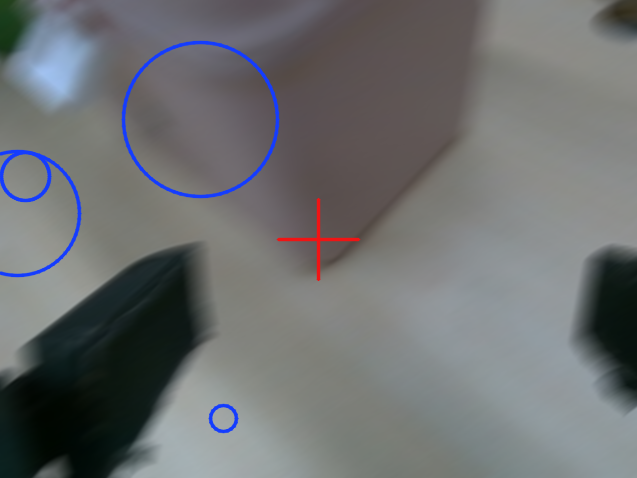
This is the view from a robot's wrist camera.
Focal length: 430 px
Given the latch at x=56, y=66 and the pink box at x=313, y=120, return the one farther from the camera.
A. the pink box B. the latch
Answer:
B
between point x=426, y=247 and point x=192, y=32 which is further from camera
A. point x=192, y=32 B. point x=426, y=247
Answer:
B
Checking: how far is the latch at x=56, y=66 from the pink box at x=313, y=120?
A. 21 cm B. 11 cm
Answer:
B
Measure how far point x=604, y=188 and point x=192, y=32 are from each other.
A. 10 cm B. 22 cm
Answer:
B
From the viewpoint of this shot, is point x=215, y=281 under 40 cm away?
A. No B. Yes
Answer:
B
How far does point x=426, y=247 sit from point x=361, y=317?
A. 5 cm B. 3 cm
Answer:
A
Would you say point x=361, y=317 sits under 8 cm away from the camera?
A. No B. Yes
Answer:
A
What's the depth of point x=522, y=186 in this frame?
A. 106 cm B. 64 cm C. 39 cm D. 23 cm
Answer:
D
